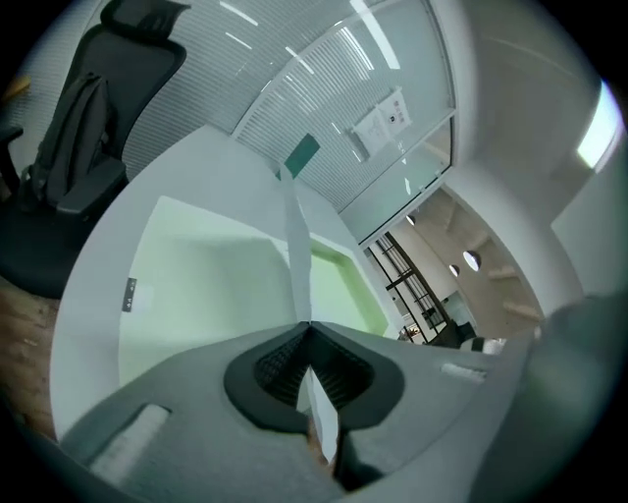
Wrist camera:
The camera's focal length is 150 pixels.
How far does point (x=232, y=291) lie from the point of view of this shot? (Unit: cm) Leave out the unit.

19.4

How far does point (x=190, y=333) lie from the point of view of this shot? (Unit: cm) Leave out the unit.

12.2

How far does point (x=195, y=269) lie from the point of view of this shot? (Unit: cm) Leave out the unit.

17.1

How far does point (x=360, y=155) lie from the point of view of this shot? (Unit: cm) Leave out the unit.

101.8

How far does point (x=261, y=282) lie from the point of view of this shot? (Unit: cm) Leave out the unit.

24.2

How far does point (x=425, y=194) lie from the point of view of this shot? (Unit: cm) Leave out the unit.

173.7

